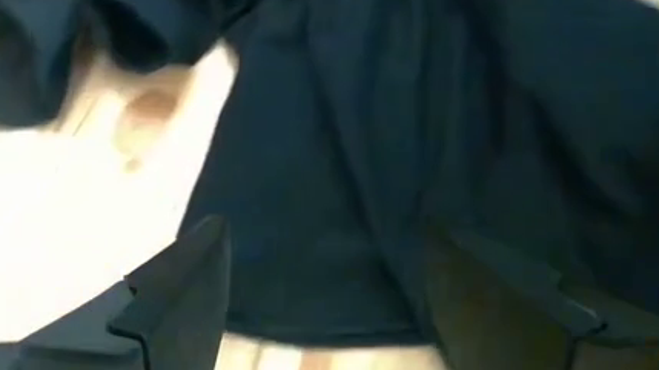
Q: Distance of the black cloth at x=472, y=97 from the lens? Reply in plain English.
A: Around 6.7 inches.
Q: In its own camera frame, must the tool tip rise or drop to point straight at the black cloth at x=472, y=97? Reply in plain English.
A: Up, in the camera frame.
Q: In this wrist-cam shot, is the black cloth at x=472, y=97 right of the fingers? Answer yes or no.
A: Yes.
